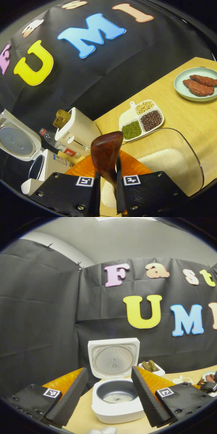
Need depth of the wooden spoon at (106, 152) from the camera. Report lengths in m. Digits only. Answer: 0.071
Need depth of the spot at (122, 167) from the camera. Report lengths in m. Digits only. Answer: 0.083
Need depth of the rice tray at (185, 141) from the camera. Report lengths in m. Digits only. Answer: 0.160
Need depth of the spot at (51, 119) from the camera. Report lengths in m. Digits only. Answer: 0.604
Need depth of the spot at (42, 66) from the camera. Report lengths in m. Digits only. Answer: 0.434
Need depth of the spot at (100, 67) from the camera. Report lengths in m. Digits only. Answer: 0.475
